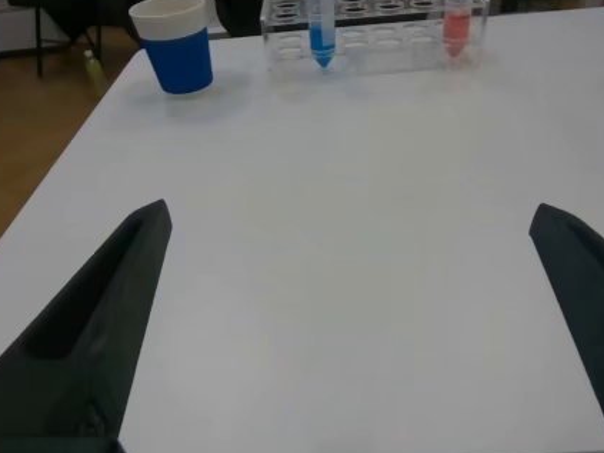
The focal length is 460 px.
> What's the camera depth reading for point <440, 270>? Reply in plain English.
0.295 metres or so.
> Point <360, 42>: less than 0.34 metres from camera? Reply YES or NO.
NO
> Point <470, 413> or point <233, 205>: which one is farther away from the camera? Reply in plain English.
Looks like point <233, 205>.
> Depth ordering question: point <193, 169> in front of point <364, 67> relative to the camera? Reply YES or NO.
YES
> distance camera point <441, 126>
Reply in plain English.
0.424 metres, roughly.
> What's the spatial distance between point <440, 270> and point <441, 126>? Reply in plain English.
Around 0.181 metres.
